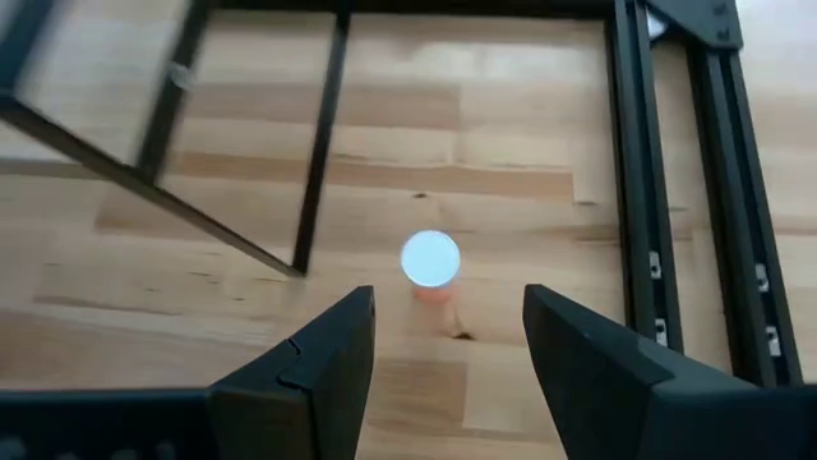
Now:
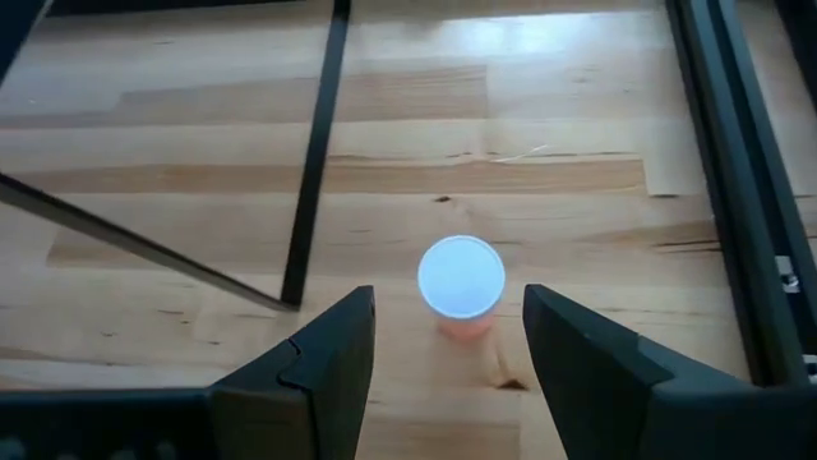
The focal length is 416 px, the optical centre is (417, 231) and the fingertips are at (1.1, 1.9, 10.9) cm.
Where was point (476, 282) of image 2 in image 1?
[441, 262]
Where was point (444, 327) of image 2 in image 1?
[418, 294]
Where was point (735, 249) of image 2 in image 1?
[627, 246]
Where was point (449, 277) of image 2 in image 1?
[423, 259]
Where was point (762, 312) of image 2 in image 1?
[636, 290]
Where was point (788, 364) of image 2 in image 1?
[646, 324]
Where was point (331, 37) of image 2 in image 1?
[333, 51]
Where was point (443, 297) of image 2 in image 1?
[419, 272]
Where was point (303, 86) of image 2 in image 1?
[310, 92]
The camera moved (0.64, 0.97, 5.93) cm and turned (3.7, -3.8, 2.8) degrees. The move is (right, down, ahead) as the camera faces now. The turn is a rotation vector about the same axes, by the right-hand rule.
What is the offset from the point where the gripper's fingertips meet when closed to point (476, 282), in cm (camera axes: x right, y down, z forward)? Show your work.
Same point in image 1: (441, 262)
Lens distortion: small
Corrected for the turn = (441, 262) rotated by (-3.7, 3.8, -2.8) degrees = (471, 288)
Parallax in y = 288 - 282 = 6 px, too small to triangulate
Estimated depth ≈ 12.3 cm
Right of the camera = (x - centre x) * depth / focal length = (476 - 417) * 12.3 / 416 = 1.7 cm
Down from the camera = (y - centre y) * depth / focal length = (282 - 231) * 12.3 / 416 = 1.5 cm
From the fingertips = (right, down, depth) - fingertips = (1.7, 1.5, 12.3) - (1.1, 1.9, 10.9) = (0.6, -0.4, 1.4) cm
Between the fingers? maybe
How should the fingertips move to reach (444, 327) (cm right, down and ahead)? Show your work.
Same point in image 1: (418, 294)
Lens distortion: small
Corrected for the turn = (418, 294) rotated by (-3.7, 3.8, -2.8) degrees = (450, 321)
Parallax in x = 450 - 444 = 6 px, too small to triangulate
Estimated depth ≈ 18.1 cm
Right of the camera = (x - centre x) * depth / focal length = (444 - 417) * 18.1 / 416 = 1.2 cm
Down from the camera = (y - centre y) * depth / focal length = (327 - 231) * 18.1 / 416 = 4.2 cm
From the fingertips = (right, down, depth) - fingertips = (1.2, 4.2, 18.1) - (1.1, 1.9, 10.9) = (0.1, 2.3, 7.2) cm
Between the fingers? no
